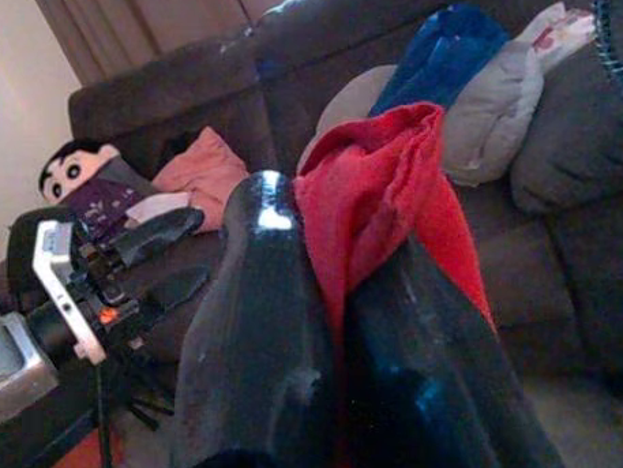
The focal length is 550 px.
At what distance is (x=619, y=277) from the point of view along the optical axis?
2.954 ft

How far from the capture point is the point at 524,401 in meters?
0.063

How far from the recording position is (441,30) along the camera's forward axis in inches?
36.87

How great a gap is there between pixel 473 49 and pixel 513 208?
27.4 cm

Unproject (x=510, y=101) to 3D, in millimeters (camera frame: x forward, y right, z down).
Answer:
(916, 323, -217)

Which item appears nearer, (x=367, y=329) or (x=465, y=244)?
(x=367, y=329)

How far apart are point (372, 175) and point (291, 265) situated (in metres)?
0.017

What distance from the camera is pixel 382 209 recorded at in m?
0.066

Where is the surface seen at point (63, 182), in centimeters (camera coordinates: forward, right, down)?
(157.4, -74.1, -15.5)

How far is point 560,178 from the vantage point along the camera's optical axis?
0.884m

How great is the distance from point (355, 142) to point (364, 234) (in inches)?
0.99

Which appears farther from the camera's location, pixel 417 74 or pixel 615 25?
pixel 417 74

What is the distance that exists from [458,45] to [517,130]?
0.170 metres

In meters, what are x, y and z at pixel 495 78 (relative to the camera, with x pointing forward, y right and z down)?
(0.926, 0.303, -0.259)

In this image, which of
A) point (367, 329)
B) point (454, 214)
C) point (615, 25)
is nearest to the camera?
point (367, 329)

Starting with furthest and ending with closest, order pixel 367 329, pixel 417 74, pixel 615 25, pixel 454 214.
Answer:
pixel 417 74, pixel 615 25, pixel 454 214, pixel 367 329

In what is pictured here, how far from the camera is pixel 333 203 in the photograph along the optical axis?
0.223 ft

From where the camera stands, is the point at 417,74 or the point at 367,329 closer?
the point at 367,329

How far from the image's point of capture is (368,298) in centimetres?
6.2

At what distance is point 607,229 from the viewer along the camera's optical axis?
0.858 metres

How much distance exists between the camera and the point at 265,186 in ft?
0.257
